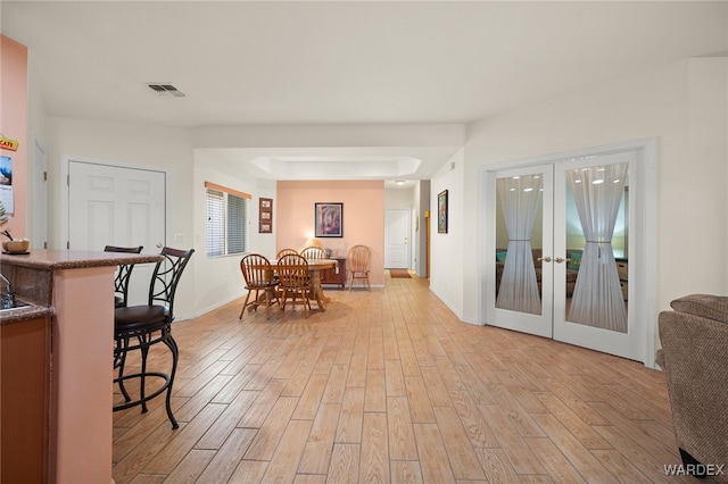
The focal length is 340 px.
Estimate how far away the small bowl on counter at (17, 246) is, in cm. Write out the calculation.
Edge pixels: (2, 248), (30, 246)
Physical size: about 12.8 cm
Size in the image = sqrt((30 - 2)^2 + (248 - 246)^2) = 28 px
Depth = focal length * physical size / size in the image = 340 * 12.8 / 28 = 155.4 cm
